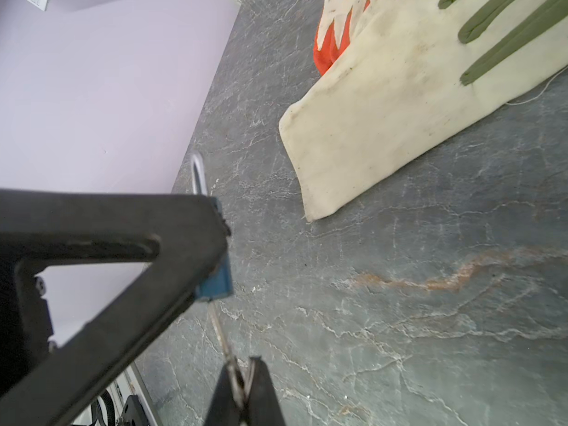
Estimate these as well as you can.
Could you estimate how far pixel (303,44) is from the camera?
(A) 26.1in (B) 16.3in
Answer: B
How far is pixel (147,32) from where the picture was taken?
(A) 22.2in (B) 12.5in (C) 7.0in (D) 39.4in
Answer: A
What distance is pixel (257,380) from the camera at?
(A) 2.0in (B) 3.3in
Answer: B
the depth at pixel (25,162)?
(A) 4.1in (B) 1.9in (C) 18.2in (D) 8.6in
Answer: C
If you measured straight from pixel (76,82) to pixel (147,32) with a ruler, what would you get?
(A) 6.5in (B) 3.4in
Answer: A
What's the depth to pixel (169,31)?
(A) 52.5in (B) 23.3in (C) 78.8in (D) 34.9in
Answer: B
